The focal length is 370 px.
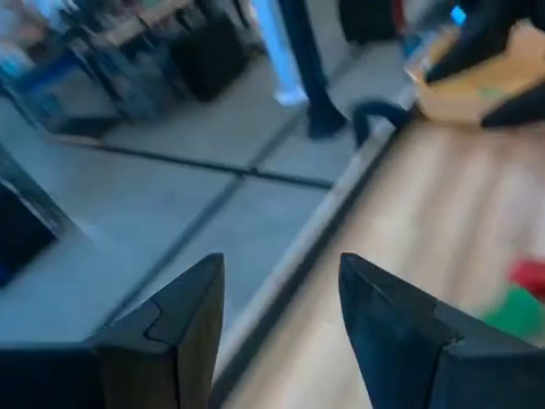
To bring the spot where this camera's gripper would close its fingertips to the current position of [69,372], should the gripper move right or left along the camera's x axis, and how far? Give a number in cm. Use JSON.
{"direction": "left", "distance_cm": 2.3}

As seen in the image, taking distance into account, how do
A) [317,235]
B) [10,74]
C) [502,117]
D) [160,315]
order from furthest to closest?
[10,74]
[317,235]
[502,117]
[160,315]

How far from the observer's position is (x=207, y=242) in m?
1.886

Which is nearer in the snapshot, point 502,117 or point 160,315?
point 160,315

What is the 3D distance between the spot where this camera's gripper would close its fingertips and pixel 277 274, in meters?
0.313

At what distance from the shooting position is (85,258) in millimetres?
2172

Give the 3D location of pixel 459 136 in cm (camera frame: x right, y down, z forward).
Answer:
(25.0, -9.1, 50.7)

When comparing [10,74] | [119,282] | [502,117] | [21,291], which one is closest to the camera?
[502,117]

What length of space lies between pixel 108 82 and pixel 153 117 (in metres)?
0.512

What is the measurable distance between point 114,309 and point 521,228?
1.789 m

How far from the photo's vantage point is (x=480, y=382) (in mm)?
53

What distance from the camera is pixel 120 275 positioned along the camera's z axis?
6.337 ft

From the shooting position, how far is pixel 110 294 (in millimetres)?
1850

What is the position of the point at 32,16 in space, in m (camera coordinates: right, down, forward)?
(-2.197, -1.720, 3.231)

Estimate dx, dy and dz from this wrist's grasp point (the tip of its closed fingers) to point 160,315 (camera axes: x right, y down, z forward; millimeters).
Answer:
(-25, 0, -43)

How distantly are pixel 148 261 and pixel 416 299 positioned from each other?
2010 mm

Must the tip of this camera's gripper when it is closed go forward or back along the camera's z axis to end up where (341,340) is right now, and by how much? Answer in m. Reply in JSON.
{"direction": "forward", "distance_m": 0.239}

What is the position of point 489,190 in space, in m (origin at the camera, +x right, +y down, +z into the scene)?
(0.242, -0.016, 0.423)

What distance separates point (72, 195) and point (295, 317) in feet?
9.929

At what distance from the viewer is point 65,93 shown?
13.509 feet

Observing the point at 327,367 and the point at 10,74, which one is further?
the point at 10,74

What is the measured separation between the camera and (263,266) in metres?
1.629

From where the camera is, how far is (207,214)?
207.5 cm

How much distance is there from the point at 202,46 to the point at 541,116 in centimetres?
323.9

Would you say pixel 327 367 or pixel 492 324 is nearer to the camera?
pixel 492 324

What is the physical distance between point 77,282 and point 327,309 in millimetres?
2043

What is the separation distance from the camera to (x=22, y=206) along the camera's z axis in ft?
7.576
